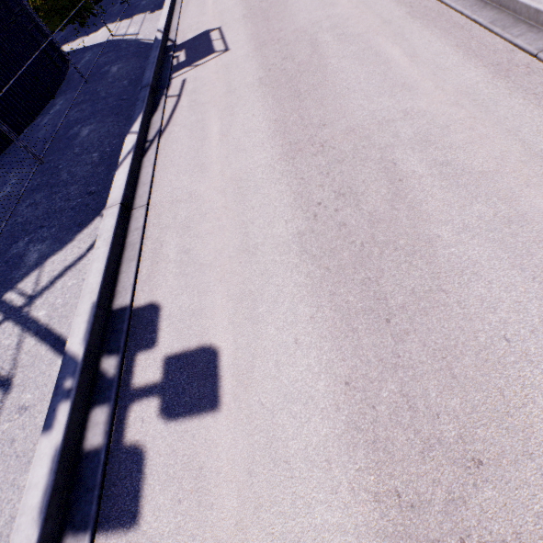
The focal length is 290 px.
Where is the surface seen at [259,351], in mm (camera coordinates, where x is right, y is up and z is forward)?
(-134, -897, 3262)

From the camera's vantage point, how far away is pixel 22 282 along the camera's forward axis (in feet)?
18.3

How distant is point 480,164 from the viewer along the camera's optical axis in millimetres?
3669

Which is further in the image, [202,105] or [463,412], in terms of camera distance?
[202,105]

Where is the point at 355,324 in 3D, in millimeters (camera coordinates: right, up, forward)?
(877, -564, 3081)

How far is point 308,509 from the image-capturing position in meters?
2.37

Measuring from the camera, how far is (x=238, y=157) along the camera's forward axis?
18.0 feet

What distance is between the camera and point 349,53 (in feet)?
20.4

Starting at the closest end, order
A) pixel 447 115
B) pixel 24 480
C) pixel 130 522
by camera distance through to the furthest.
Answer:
pixel 130 522, pixel 24 480, pixel 447 115

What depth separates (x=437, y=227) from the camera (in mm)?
3388

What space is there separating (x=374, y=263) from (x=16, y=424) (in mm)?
5297

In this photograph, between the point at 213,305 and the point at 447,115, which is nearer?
the point at 213,305

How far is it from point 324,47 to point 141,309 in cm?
686

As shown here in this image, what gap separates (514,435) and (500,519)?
0.58m

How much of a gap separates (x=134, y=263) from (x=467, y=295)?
177 inches

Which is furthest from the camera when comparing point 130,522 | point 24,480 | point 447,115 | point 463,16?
point 463,16

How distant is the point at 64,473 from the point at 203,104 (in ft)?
24.5

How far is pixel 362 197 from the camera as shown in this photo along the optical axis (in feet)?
13.1

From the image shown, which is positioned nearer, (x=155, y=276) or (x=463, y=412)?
(x=463, y=412)

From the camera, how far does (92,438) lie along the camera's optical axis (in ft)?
10.7

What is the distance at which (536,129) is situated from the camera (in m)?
3.69

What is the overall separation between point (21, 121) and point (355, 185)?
41.4ft

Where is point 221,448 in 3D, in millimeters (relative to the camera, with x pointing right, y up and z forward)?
(-486, -1738, 2835)
